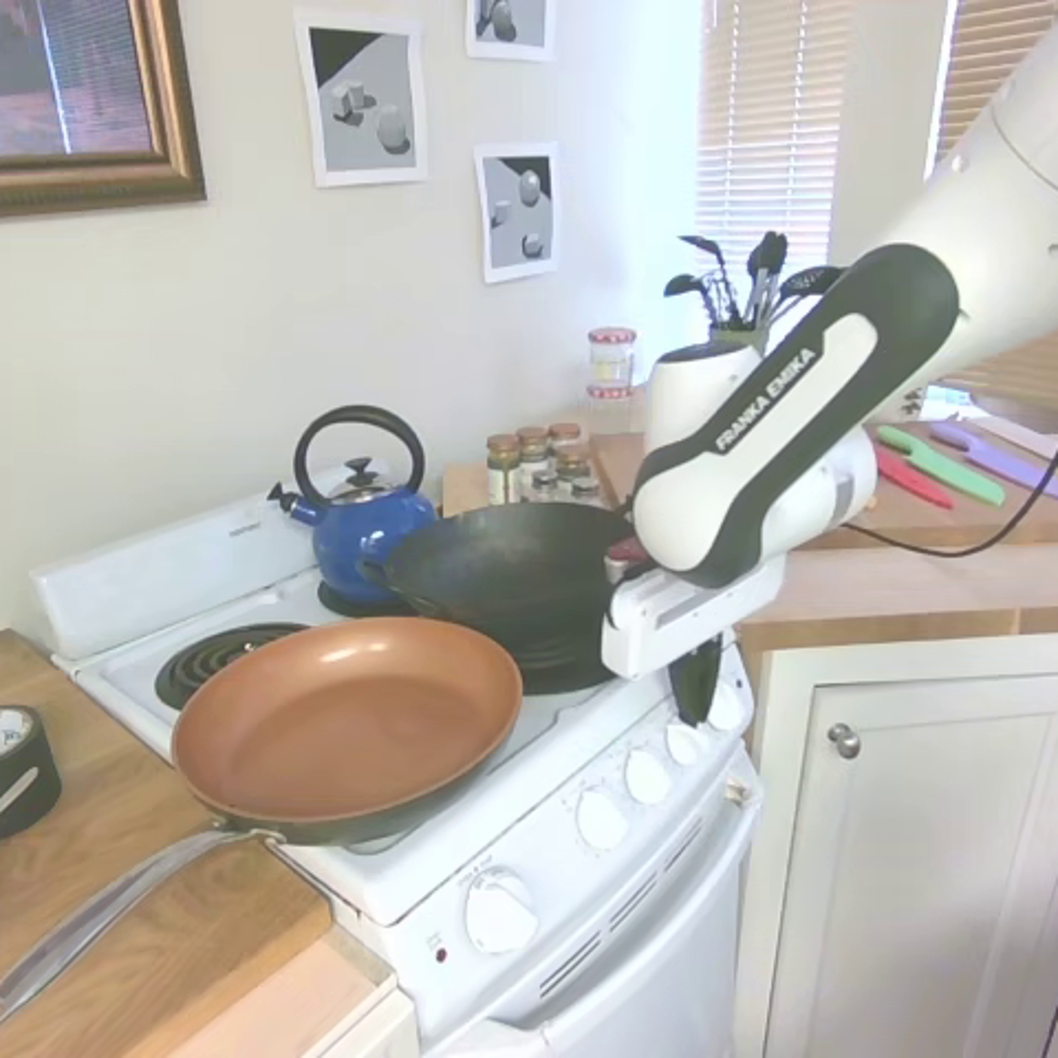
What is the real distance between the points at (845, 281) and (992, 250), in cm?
6.4
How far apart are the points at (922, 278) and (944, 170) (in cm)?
6.2
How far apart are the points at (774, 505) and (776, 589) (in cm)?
28.7
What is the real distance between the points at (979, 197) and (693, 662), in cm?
44.3
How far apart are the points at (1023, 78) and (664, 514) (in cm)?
28.1
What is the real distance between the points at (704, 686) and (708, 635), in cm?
6.0
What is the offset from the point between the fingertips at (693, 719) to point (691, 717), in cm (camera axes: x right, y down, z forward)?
-0.6, -0.5, -1.2
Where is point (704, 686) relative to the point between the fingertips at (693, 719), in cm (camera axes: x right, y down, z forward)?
0.3, -3.5, -2.5
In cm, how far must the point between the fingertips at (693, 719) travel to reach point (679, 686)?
4.6
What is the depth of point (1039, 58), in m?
0.380
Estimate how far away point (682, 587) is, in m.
0.699
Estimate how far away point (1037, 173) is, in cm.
38.3
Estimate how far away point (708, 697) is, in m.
0.783
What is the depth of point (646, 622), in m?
0.686
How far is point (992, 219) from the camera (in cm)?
40.0
